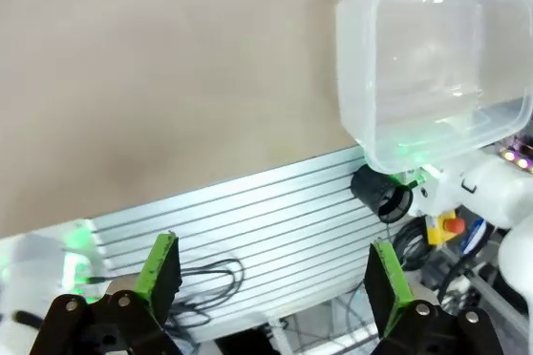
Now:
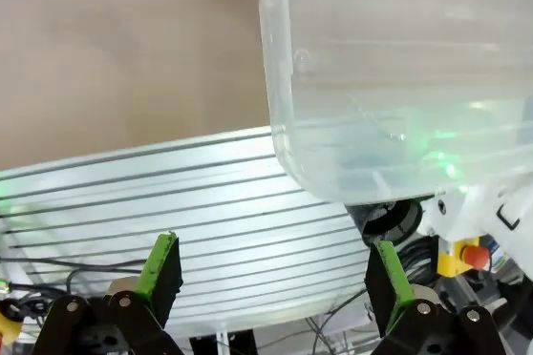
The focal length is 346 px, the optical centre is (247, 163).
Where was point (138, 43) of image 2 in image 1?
[250, 103]
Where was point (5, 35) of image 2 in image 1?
[178, 101]
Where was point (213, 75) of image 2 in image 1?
[285, 116]
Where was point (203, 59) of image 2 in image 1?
[280, 108]
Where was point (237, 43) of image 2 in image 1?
[295, 97]
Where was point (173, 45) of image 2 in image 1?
[266, 102]
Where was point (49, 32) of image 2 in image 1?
[204, 99]
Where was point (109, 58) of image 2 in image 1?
[235, 112]
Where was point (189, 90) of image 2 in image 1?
[274, 125]
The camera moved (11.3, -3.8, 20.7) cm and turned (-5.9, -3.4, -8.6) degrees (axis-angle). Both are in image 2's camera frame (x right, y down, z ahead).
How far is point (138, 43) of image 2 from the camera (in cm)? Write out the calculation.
In image 1: (250, 103)
Lens distortion: too large to triangulate
Estimated depth ≈ 20.9 cm
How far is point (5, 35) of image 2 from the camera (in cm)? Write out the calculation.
In image 1: (178, 101)
Lens distortion: too large to triangulate
Estimated depth ≈ 17.3 cm
